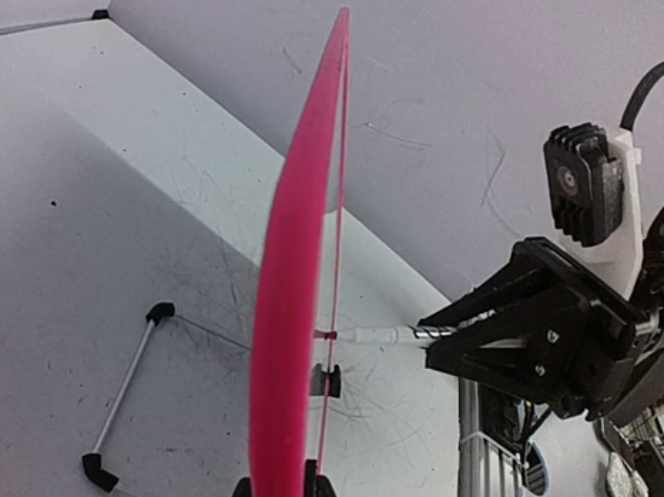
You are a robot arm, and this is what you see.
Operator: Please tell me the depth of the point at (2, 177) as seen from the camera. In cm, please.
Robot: Approximately 32.7cm.
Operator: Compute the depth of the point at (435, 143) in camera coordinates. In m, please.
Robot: Maybe 0.675m.
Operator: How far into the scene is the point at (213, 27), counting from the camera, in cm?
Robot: The camera is 65.7cm from the point at (213, 27).
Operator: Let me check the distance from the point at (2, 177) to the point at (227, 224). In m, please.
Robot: roughly 0.232m
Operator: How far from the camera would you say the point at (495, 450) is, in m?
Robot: Estimated at 0.519m.
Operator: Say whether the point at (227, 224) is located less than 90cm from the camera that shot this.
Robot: yes
